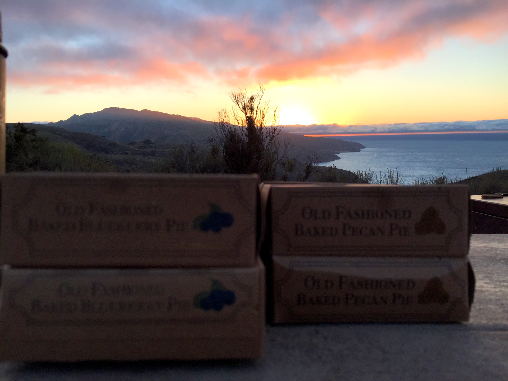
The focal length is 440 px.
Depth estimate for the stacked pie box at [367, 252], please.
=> About 26.0 cm.
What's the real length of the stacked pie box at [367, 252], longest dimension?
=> close to 12.0 cm
